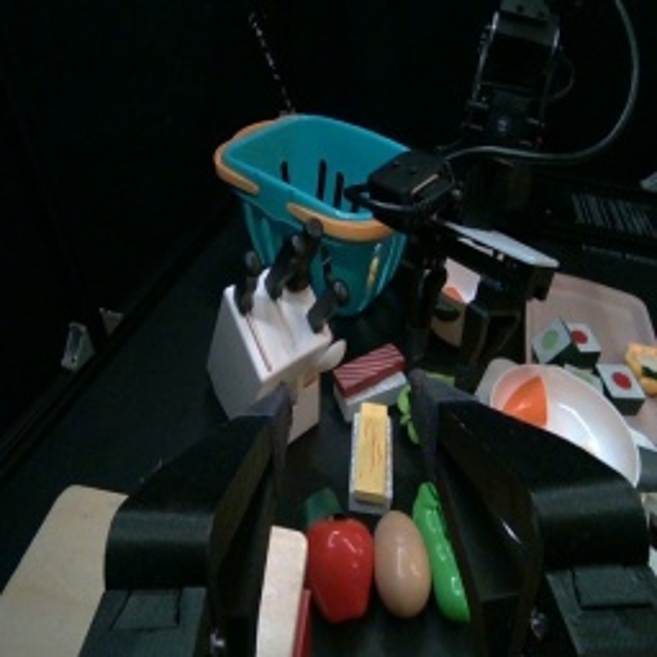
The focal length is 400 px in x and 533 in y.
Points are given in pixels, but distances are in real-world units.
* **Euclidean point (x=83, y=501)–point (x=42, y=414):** 9.1 inches
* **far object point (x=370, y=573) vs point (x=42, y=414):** Point (x=42, y=414)
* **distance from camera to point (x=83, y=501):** 8.6 inches
